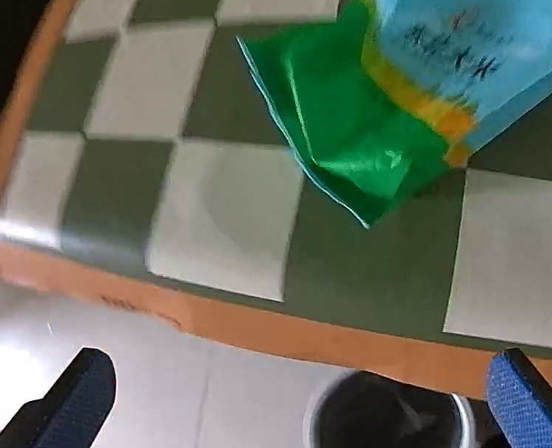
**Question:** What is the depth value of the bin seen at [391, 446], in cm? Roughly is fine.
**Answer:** 70 cm

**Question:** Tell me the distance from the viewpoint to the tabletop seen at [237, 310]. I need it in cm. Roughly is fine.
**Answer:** 23 cm

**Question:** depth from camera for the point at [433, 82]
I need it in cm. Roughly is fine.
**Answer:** 17 cm

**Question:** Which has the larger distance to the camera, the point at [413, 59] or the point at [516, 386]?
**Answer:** The point at [413, 59]

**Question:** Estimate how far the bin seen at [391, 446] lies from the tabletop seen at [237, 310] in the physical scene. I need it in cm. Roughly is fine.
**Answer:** 62 cm

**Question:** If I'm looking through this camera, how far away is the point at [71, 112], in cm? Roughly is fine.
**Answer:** 28 cm

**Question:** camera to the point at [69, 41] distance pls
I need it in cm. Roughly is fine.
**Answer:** 30 cm

